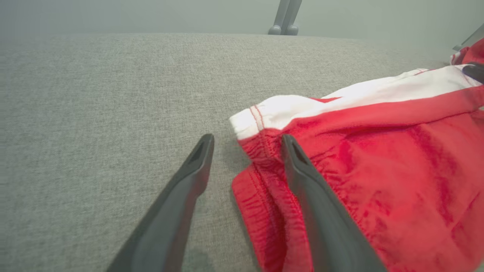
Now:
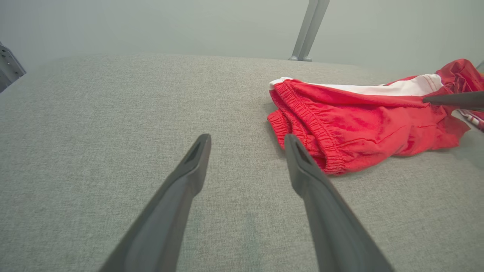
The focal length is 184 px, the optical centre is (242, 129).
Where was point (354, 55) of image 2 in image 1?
[347, 22]
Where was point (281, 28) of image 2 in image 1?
out of view
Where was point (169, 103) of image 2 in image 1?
[44, 154]
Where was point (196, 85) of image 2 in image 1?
[106, 103]
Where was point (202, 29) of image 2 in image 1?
out of view
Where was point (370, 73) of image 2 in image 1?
[383, 52]
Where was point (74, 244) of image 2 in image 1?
out of view
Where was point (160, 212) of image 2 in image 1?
on the gripper
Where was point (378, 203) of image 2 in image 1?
out of view
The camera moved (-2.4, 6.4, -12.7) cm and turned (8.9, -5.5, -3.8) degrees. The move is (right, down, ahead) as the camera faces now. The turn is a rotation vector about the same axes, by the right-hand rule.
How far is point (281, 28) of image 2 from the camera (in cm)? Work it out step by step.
Match in image 1: out of view, so can't triangulate
Estimated depth: about 63.4 cm
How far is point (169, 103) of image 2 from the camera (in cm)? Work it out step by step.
Match in image 1: (44, 154)
Lens distortion: too large to triangulate
Estimated depth: about 25.3 cm
